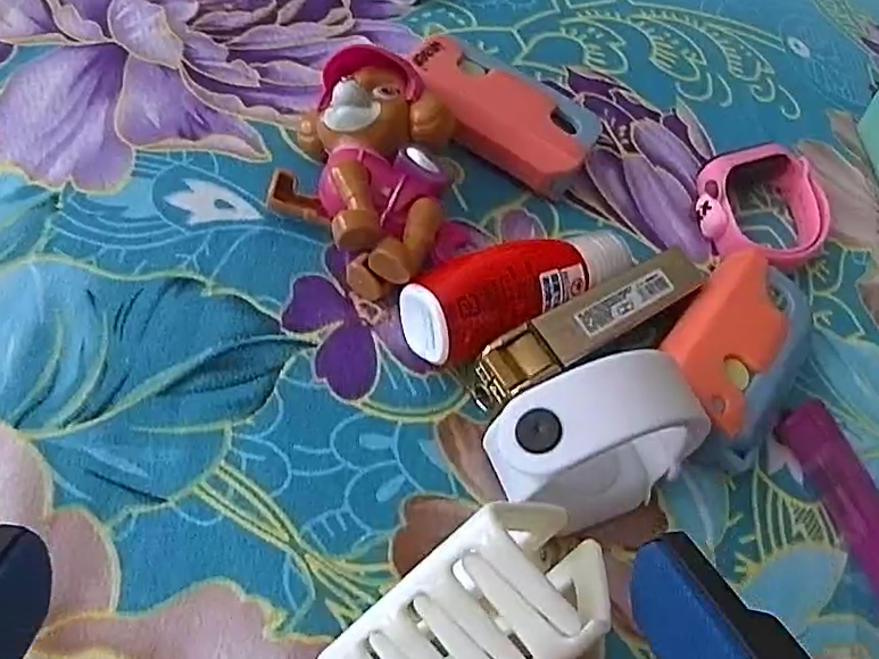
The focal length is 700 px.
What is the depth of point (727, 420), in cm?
16.2
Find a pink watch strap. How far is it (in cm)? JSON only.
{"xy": [787, 169], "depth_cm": 22.8}
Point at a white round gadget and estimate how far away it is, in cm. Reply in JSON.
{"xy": [585, 441], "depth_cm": 13.1}
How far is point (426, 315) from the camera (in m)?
0.172
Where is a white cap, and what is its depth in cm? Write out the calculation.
Pixel: (421, 313)
Endpoints: (418, 286), (429, 362)
Size in pixels = sqrt((429 - 418)**2 + (362 - 286)**2) = 77 px
Real size ~ 2.0 cm
Depth = focal length * real size / size in pixels = 700 * 2.0 / 77 = 18.2 cm
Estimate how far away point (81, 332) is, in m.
0.180
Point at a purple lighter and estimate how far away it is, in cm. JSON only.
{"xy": [812, 436], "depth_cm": 17.0}
